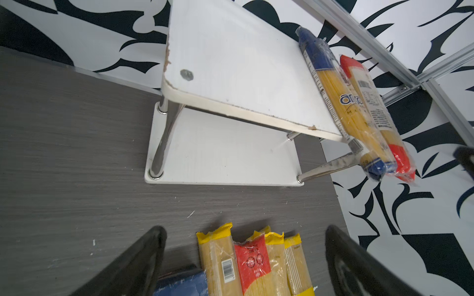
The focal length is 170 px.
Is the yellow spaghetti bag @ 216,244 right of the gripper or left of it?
left
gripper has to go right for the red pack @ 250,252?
yes
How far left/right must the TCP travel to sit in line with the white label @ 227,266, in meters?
left: 0.031 meters
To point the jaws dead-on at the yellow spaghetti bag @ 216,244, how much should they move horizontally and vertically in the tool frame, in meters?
left: 0.060 meters, down: 0.289 meters
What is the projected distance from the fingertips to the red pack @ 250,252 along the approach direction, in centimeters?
approx. 18.6 centimeters
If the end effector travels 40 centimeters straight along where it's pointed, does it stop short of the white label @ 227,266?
no
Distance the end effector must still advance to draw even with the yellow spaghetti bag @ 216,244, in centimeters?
approx. 18.5 centimeters
